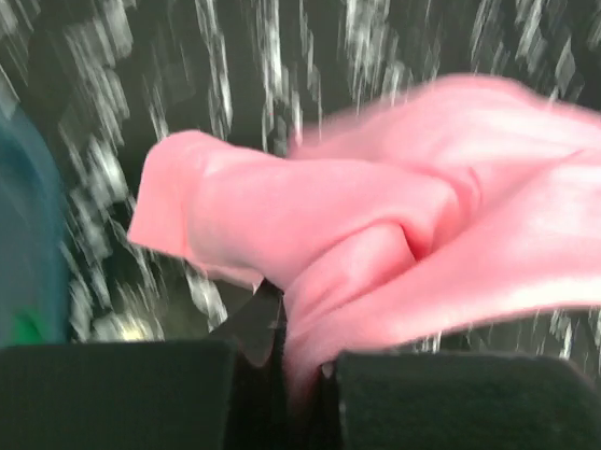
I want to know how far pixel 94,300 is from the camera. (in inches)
~14.0 inches

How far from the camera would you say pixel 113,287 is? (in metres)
~0.362 metres

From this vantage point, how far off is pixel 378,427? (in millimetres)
~30 millimetres

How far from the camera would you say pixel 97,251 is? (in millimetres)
~366 millimetres

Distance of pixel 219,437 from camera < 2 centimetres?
nope

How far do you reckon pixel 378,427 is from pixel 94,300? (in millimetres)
~377 millimetres

